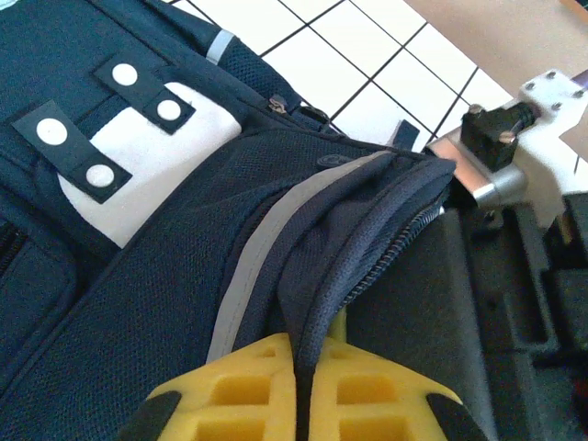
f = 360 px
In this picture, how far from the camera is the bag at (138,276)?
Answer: About 16.3 cm
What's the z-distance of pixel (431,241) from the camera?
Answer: About 10.5 cm
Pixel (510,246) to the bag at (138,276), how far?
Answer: About 14.6 cm
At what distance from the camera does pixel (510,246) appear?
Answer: About 10.6 cm
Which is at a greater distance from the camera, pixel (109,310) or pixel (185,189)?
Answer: Pixel (185,189)
